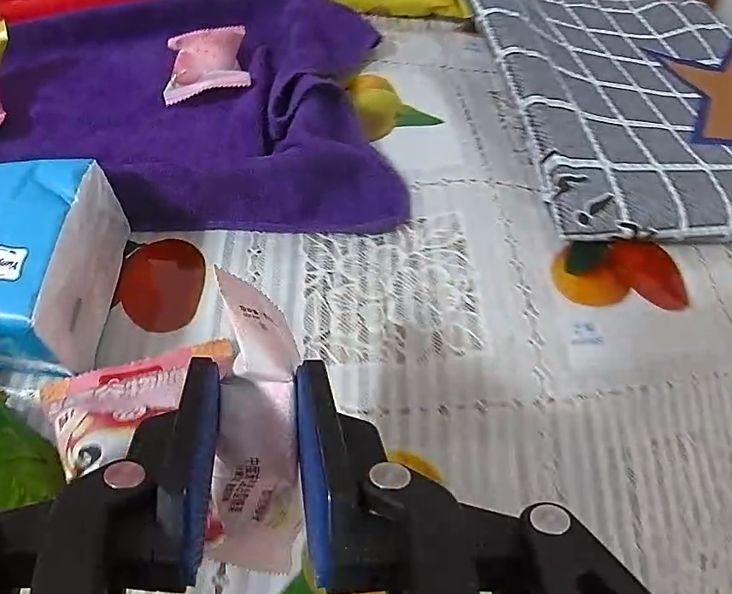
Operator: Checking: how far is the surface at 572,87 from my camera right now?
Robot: 28.7 cm or so.
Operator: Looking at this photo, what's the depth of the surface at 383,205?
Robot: It's about 25.4 cm away.
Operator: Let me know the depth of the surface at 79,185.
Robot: Its depth is about 18.9 cm.
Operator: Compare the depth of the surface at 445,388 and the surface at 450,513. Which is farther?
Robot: The surface at 445,388 is the farther one.
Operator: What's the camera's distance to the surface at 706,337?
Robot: Roughly 22.5 cm from the viewpoint.
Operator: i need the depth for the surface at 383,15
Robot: That's 38.3 cm.
